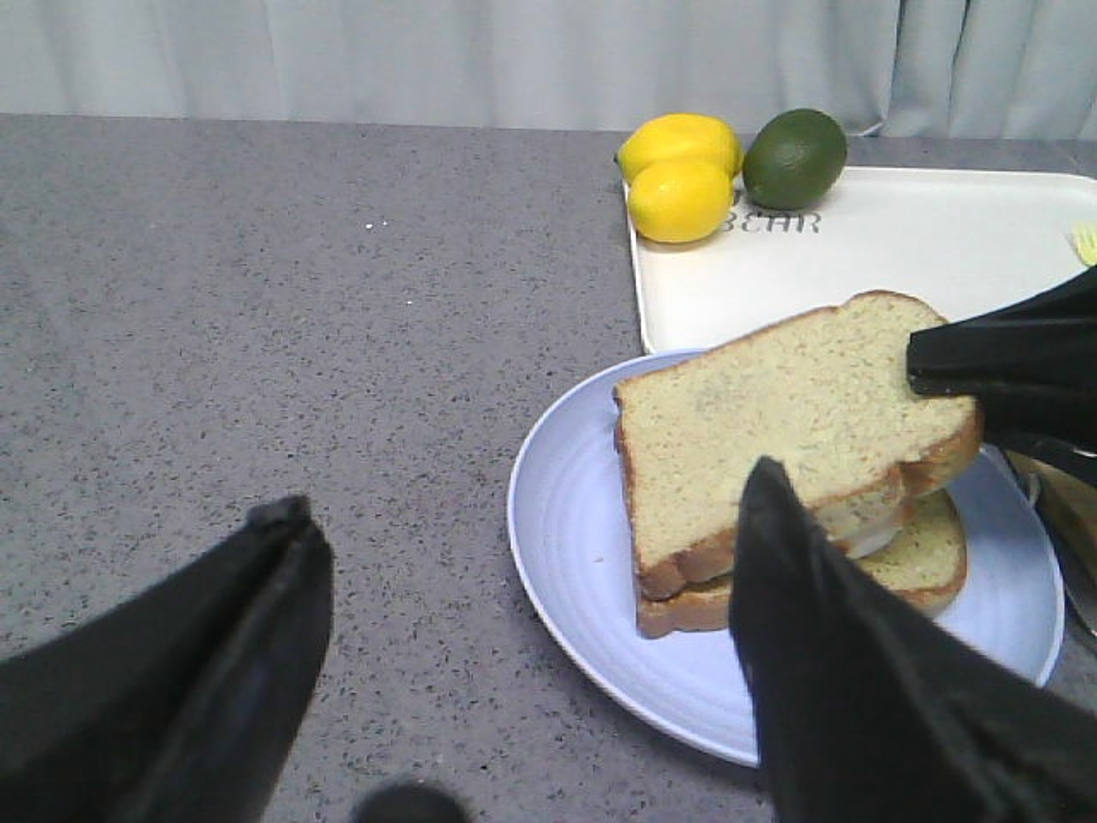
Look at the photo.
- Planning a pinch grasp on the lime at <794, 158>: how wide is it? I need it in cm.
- Around 6.5 cm across.
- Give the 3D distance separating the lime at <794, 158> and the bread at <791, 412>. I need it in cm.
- Around 30.6 cm, point to point.
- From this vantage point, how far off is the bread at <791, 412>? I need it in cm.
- It's roughly 34.0 cm from the lens.
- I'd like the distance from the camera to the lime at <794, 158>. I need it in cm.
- It's roughly 58.8 cm from the lens.
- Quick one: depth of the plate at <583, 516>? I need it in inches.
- About 15.0 in from the camera.
